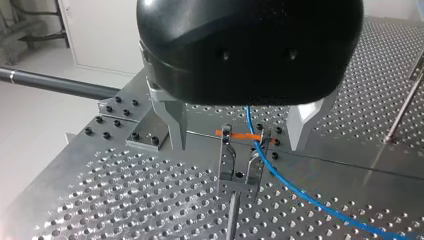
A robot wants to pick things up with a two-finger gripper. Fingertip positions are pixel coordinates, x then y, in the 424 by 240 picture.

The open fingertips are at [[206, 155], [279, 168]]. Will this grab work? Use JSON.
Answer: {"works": true}

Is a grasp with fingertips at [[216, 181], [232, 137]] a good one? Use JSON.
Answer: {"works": true}

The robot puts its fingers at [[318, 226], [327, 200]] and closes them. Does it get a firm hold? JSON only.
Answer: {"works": true}

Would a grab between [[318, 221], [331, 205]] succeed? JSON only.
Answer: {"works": true}

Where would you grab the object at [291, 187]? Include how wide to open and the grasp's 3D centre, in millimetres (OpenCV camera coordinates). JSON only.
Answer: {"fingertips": [[307, 217], [319, 200]], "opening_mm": 32, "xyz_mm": [115, 92, 356]}

